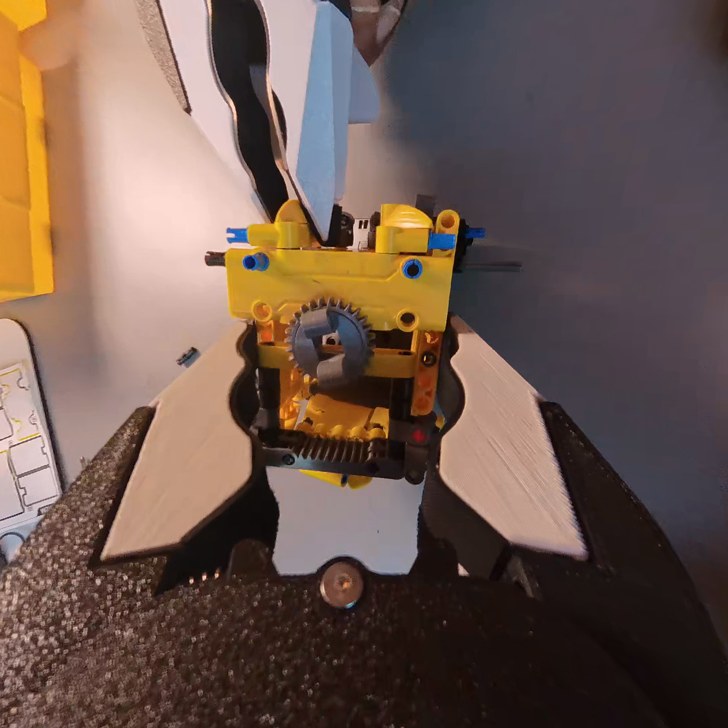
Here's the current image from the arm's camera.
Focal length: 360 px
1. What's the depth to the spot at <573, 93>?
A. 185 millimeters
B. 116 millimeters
A. 185 millimeters
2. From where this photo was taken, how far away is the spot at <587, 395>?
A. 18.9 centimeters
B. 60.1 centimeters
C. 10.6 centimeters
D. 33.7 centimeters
A. 18.9 centimeters
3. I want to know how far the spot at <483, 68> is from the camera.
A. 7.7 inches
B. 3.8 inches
A. 7.7 inches
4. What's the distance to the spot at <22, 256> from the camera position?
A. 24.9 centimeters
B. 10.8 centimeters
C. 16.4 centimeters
A. 24.9 centimeters
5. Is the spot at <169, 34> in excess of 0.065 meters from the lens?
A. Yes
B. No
A. Yes
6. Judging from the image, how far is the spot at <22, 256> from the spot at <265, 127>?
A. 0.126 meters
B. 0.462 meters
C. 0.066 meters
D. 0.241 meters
D. 0.241 meters
